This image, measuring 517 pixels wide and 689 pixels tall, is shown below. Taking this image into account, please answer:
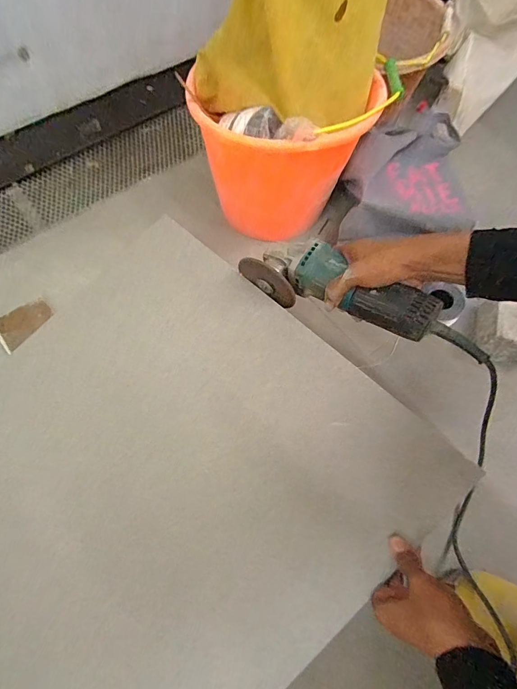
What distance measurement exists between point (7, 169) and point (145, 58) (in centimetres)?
36.6

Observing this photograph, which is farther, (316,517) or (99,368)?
(99,368)

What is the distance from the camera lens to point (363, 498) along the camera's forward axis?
1.341 ft

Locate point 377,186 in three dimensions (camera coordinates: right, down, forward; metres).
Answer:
(0.197, -0.250, 0.691)

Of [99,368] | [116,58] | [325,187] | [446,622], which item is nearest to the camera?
[446,622]

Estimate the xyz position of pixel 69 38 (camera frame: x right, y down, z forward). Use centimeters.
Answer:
(-35.6, -54.0, 76.1)

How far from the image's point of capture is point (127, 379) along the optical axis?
50.1 cm

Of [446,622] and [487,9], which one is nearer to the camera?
[446,622]

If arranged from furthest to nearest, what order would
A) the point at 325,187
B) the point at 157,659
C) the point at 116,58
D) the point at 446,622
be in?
the point at 116,58 > the point at 325,187 > the point at 157,659 > the point at 446,622

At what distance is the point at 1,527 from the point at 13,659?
0.165 meters

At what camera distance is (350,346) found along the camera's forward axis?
0.664 metres

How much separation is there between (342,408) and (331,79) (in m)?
0.496

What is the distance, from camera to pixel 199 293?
552 mm

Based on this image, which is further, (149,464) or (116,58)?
(116,58)

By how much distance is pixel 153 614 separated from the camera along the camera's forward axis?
36.5 cm

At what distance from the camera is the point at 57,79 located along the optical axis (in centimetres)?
77.9

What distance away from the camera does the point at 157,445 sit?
44.9cm

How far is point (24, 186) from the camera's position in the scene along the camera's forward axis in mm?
806

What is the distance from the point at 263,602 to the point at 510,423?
0.496 metres

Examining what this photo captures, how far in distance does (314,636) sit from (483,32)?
117.6cm

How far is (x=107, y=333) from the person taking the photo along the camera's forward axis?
0.535 meters

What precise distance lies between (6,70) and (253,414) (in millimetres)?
759

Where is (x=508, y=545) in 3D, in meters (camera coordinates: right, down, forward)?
(0.364, 0.301, 0.486)
